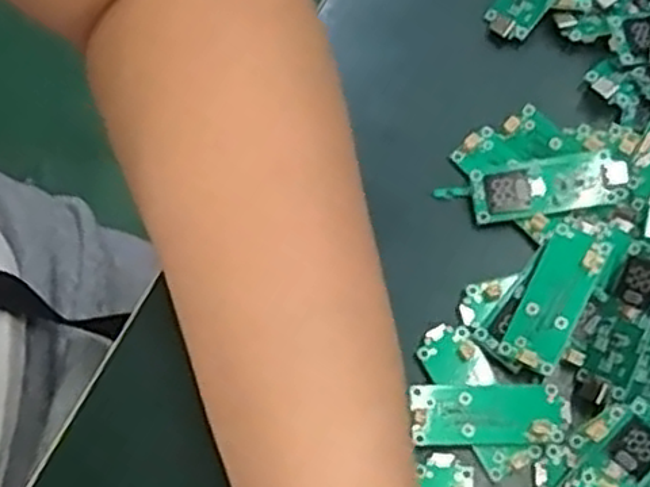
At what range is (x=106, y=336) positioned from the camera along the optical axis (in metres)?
0.442

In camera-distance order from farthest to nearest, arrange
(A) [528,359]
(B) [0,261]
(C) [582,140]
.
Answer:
(B) [0,261], (C) [582,140], (A) [528,359]

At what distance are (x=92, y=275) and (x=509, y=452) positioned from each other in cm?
26.6

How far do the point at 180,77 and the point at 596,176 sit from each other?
14.4 cm

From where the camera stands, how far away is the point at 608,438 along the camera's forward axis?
264 mm

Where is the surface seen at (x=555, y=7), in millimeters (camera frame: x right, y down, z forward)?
(86, -88, 330)

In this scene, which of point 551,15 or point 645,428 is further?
point 551,15

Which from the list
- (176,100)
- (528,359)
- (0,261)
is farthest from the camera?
(0,261)

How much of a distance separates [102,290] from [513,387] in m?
0.252

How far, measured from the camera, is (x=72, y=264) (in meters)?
0.465

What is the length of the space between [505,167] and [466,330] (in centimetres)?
6.1

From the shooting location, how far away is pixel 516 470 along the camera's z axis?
0.276 meters

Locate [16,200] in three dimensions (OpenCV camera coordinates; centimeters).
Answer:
(-16.6, -2.3, 47.7)

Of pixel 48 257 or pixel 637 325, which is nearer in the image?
pixel 637 325

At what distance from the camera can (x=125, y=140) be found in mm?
273

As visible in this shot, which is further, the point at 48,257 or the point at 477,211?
the point at 48,257

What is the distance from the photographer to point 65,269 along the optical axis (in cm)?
45.8

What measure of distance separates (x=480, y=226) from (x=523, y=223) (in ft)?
0.048

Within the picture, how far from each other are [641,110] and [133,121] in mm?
174

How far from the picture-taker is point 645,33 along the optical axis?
1.045 feet

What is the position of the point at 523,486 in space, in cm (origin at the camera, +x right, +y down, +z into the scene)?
(6.2, 7.6, 27.6)

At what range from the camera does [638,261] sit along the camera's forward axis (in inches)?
10.89

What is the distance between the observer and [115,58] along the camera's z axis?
10.46 inches
